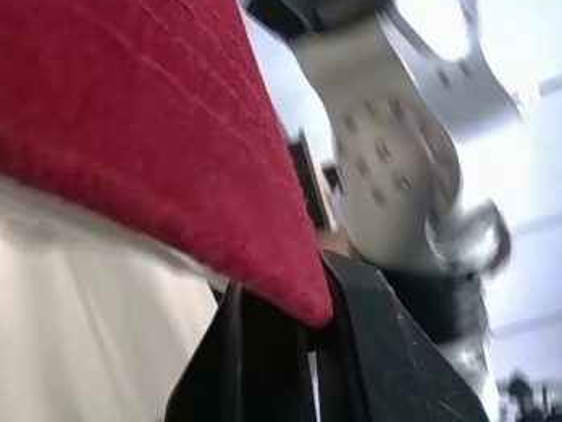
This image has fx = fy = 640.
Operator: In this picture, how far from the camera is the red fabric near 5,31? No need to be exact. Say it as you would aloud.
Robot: fifty-eight millimetres
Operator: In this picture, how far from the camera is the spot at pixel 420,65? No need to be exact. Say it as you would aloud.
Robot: two hundred thirty-nine millimetres
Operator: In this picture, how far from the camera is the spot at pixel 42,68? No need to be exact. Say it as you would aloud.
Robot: sixty-one millimetres
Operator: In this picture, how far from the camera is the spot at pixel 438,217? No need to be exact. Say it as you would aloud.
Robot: two hundred fifty millimetres
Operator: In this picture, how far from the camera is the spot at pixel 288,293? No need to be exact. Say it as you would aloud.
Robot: sixty-nine millimetres
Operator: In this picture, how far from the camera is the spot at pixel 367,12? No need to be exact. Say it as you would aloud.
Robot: two hundred forty millimetres
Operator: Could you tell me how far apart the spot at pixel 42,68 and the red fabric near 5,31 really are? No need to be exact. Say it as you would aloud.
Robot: five millimetres
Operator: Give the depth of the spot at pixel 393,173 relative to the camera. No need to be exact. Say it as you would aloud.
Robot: two hundred fifty-two millimetres
